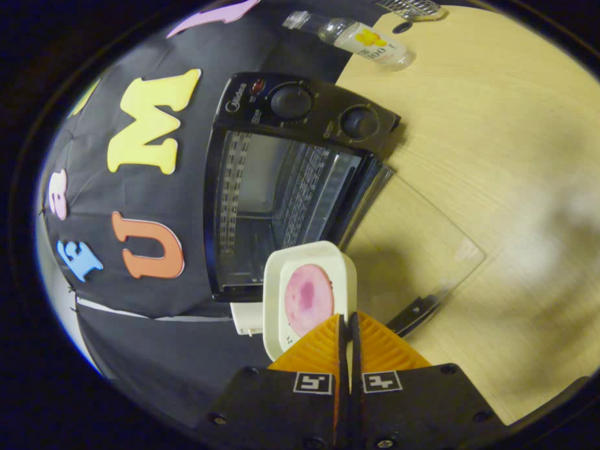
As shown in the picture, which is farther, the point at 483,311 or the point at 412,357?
the point at 483,311

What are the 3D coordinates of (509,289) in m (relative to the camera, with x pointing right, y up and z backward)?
(0.151, -0.055, -0.087)

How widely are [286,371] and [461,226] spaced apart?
0.565 feet

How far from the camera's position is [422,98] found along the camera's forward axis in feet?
0.532

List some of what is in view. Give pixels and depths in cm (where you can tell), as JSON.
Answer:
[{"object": "pink round slice", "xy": [309, 298], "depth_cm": 18.4}, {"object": "bottle", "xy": [361, 40]}, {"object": "table", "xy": [512, 157], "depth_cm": 8.5}, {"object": "oven", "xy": [292, 183]}]

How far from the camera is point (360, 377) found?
63mm

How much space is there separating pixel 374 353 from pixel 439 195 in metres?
0.158

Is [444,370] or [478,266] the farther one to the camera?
[478,266]

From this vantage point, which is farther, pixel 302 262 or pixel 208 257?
pixel 208 257

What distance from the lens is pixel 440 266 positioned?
154 millimetres

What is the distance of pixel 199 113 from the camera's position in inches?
17.54

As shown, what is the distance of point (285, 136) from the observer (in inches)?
6.90

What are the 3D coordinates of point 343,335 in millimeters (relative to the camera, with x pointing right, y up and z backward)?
(22, -74, -106)

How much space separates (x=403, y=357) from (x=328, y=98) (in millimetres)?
215

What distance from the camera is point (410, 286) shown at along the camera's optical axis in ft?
0.616

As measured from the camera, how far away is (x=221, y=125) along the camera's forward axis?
14.7 centimetres

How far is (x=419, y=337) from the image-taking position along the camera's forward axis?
0.555ft

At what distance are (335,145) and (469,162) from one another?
12.8cm
